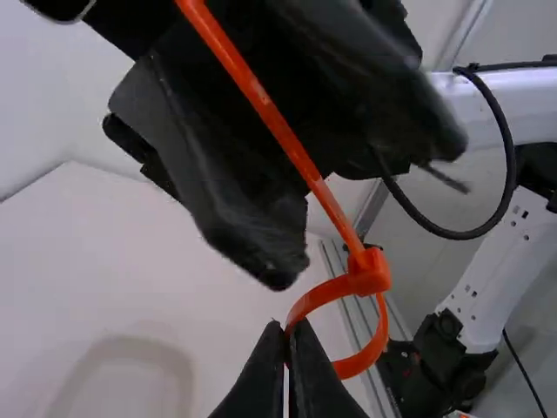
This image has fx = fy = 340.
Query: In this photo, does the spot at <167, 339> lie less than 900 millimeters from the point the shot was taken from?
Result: yes
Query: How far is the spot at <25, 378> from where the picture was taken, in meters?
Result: 0.374
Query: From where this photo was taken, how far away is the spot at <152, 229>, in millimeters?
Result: 715
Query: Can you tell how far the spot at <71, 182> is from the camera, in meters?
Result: 0.761
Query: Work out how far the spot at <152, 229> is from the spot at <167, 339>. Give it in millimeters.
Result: 294
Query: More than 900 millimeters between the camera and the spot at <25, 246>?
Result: no
